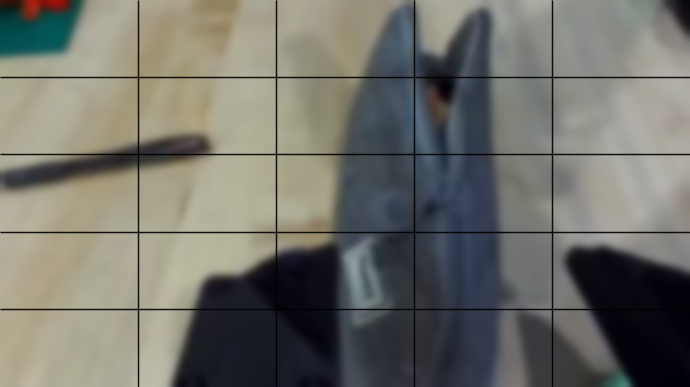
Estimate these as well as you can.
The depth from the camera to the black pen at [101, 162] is 31.9 centimetres.
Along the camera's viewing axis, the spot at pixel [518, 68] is 39.4 centimetres out.
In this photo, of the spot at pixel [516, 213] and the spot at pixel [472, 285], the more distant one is the spot at pixel [516, 213].
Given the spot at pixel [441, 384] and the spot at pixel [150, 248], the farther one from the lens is the spot at pixel [150, 248].
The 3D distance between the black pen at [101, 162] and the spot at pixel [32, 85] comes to 11.9 centimetres.
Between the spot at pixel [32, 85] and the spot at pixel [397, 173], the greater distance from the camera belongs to the spot at pixel [32, 85].
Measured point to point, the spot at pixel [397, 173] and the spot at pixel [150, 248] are 15.5 centimetres apart.
